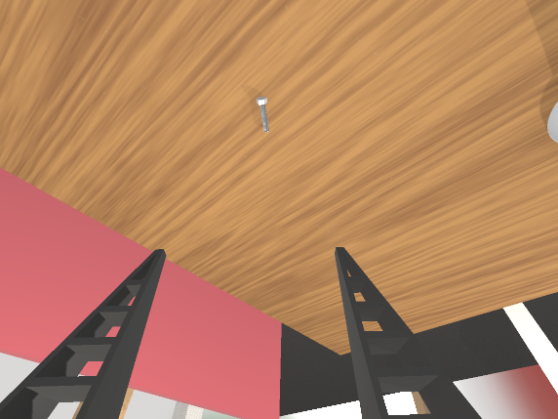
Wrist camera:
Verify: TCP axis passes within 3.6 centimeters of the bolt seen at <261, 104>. yes
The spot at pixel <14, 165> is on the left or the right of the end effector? left
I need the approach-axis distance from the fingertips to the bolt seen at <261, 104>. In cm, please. 18.8
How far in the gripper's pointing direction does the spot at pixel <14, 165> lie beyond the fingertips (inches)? 8.2
